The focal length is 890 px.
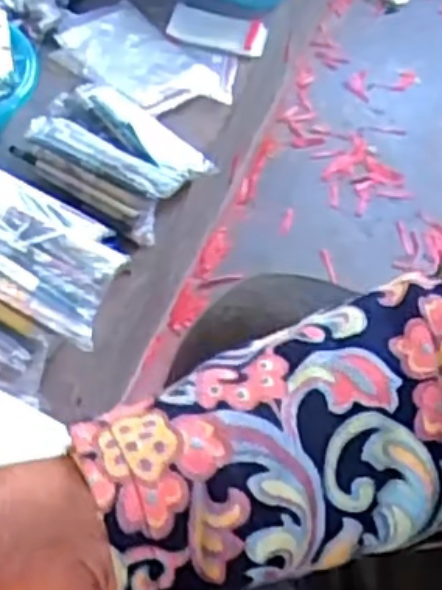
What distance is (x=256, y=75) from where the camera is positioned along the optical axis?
1.138 metres

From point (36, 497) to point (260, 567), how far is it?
9.3 cm

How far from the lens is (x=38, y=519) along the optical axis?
31.6 centimetres

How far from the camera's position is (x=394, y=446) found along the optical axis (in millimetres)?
359

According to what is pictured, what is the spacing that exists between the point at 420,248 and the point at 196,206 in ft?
0.996

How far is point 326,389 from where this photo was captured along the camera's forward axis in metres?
0.360

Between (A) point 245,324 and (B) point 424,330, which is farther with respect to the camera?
(A) point 245,324

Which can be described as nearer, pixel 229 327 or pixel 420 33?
pixel 229 327

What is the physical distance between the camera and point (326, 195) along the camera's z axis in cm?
126.8

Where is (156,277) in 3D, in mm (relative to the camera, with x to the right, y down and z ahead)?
(-67, -18, 908)

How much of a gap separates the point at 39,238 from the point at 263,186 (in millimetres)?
584

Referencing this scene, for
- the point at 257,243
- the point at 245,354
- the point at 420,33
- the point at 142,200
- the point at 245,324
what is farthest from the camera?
the point at 420,33

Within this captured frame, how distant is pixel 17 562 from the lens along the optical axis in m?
0.314

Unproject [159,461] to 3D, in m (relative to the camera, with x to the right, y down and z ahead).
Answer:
(-0.023, 0.062, 0.328)

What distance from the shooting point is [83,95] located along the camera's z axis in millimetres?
947

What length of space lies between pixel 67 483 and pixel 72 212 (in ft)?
1.746

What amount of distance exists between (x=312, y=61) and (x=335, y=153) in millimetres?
231

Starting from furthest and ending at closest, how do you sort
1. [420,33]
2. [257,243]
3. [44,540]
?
[420,33] → [257,243] → [44,540]

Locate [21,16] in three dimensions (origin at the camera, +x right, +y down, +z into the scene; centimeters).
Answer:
(-23.9, -33.4, 104.0)

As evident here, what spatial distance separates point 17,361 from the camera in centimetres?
72.3

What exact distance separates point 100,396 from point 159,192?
0.213 m

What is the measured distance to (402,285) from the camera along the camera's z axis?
0.401 metres

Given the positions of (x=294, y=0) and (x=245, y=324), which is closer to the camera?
(x=245, y=324)
